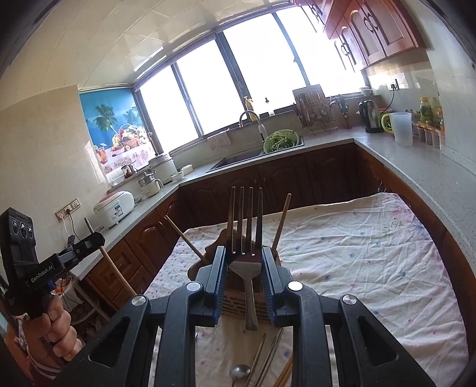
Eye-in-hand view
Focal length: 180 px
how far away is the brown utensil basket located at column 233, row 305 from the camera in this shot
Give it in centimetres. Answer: Somewhere near 28.4 cm.
